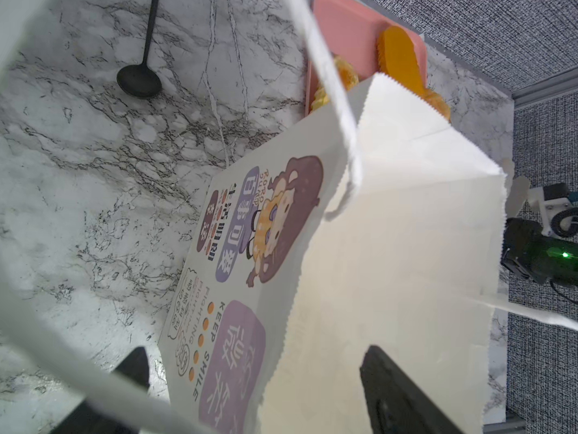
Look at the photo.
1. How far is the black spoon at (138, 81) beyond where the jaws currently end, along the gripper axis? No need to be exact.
11 in ahead.
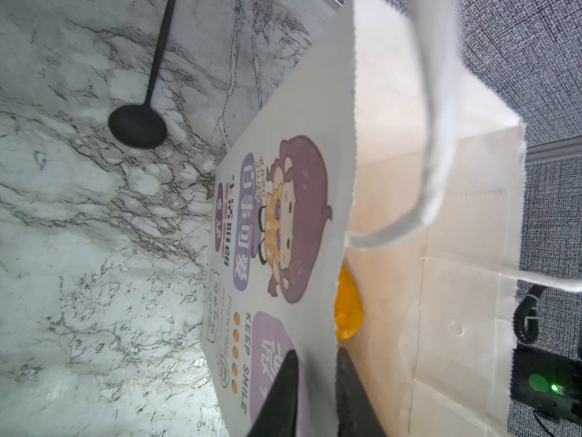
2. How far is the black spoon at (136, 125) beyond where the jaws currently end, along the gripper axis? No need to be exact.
8 in ahead.
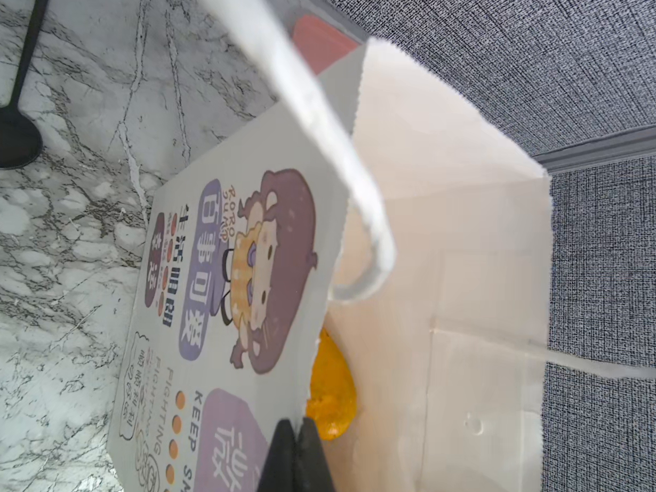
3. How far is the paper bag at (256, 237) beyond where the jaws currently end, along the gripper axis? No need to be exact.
2 in ahead.
